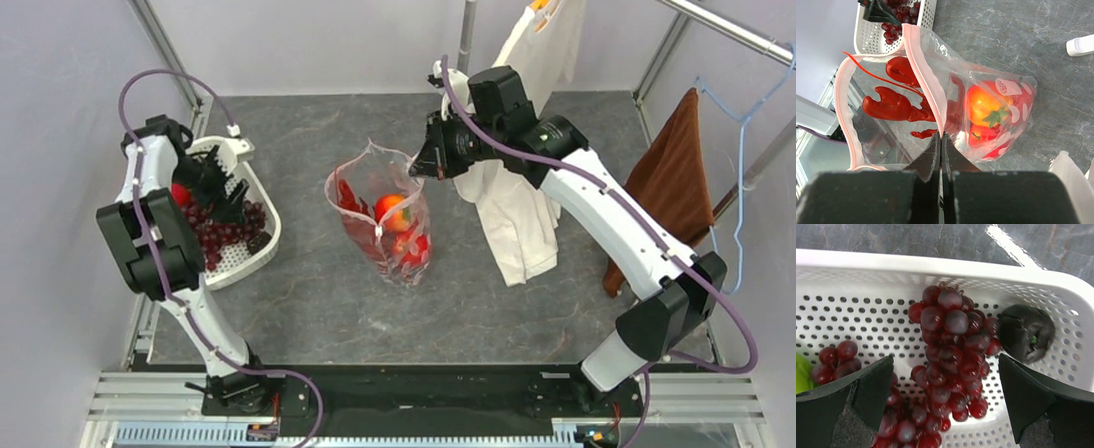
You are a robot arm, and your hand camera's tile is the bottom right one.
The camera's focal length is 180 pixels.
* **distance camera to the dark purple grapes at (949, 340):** 0.158 m
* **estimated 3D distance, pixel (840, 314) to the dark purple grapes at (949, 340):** 0.127 m
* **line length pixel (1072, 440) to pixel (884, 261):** 0.125 m
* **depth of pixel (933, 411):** 0.186 m
